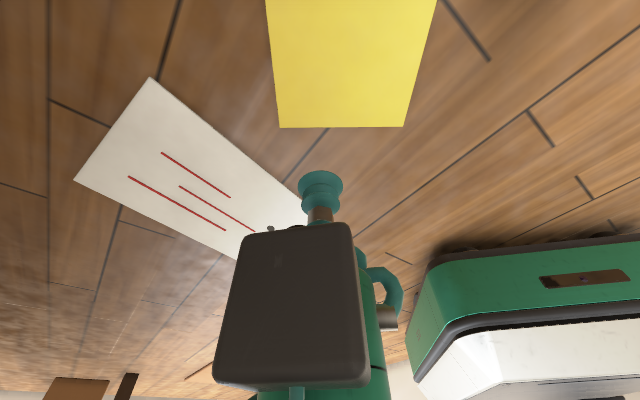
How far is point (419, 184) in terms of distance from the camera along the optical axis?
0.422 m

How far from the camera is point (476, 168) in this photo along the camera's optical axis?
402 mm

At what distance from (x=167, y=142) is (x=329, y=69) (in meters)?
0.241

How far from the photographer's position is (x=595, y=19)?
0.863ft

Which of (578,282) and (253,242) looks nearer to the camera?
(253,242)

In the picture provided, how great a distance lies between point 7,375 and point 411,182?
6.791ft

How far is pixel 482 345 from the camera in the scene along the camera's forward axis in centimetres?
40.3

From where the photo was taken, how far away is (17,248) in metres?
0.503

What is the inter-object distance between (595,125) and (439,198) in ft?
0.744

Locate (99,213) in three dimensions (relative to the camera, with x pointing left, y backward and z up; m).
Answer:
(0.394, -0.441, -0.024)

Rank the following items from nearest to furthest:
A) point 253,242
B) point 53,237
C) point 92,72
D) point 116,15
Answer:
point 253,242 → point 116,15 → point 92,72 → point 53,237

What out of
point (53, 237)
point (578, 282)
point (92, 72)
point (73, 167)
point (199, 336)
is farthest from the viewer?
point (199, 336)

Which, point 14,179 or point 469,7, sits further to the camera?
point 14,179

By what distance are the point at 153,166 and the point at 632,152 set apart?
2.446 feet

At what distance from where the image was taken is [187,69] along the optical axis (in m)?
0.282

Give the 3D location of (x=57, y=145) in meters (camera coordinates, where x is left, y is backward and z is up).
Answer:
(0.365, -0.343, 0.076)

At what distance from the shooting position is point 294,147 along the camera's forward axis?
0.360 m

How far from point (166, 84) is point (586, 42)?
0.484 m

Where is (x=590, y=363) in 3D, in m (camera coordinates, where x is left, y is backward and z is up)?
(-0.417, -0.380, -0.252)

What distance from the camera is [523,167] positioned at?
404 millimetres

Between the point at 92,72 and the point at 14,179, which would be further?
the point at 14,179

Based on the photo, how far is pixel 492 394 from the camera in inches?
18.88

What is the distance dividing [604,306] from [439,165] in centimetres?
35.4
